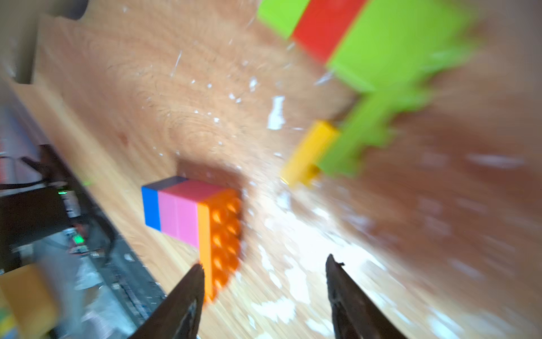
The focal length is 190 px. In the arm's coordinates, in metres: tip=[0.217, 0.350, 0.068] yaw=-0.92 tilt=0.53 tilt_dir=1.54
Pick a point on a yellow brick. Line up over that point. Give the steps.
Yellow brick: pixel (308, 152)
Going straight down, the gripper lands at: (291, 235)
Gap right in the image ≈ 0.017 m
Gap up in the image ≈ 0.057 m
Image right, in the arm's axes = (cos(yaw), sin(yaw)) = (cos(-0.92), sin(-0.92)) = (0.606, -0.796)
Image up, in the arm's axes = (-sin(yaw), cos(yaw)) = (0.796, 0.606)
Move = gap right × image right + gap up × image up = 0.017 × (0.606, -0.796) + 0.057 × (0.796, 0.606) = (0.056, 0.021) m
Goal = tip + move = (0.217, 0.350) + (0.056, 0.021) = (0.273, 0.371) m
Length of the move = √(0.056² + 0.021²) = 0.060 m
Already lined up (within 0.02 m)? 0.060 ≥ 0.02, so no
